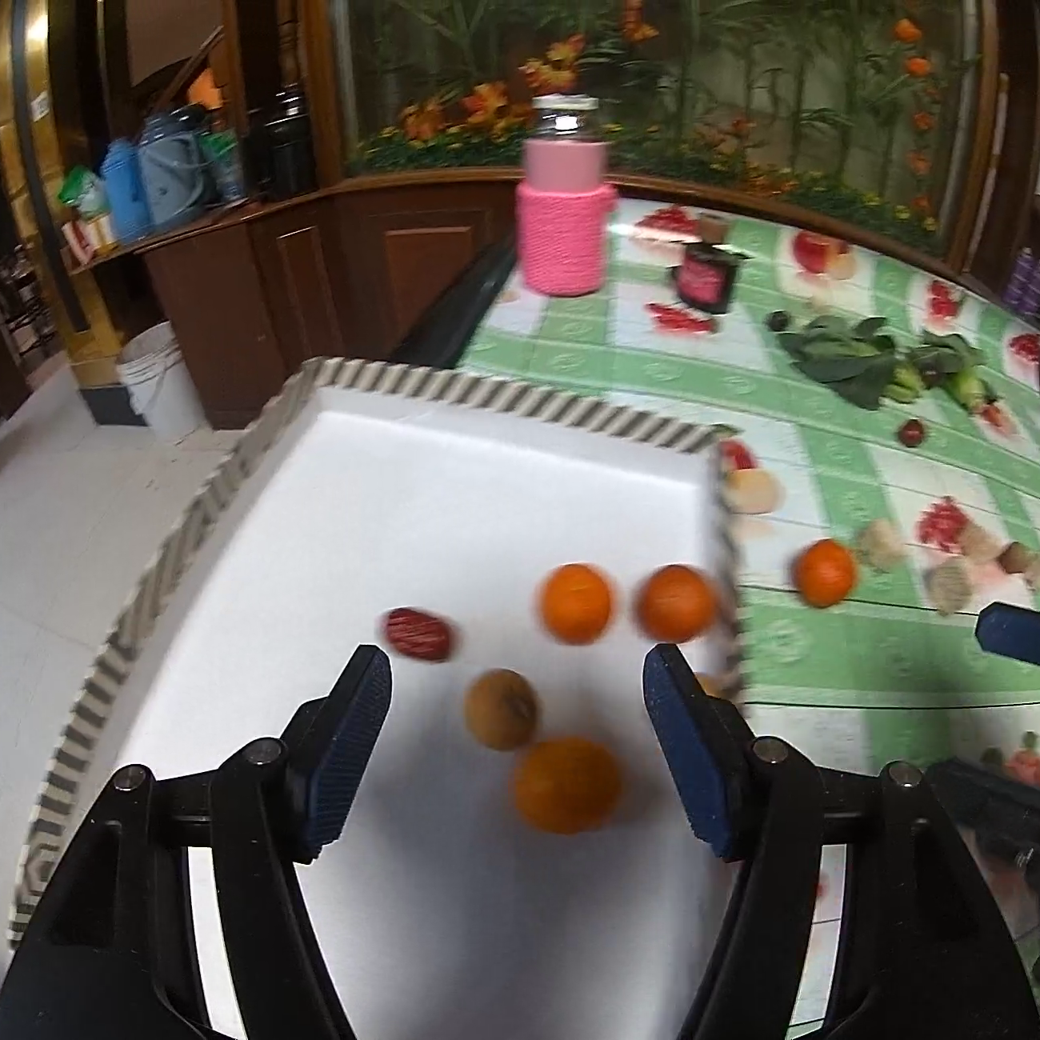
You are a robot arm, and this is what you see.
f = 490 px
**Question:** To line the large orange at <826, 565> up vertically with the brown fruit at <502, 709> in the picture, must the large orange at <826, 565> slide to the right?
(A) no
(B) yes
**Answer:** A

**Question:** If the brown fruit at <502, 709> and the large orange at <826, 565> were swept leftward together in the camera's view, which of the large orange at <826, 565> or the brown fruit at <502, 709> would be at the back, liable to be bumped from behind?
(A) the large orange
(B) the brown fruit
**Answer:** A

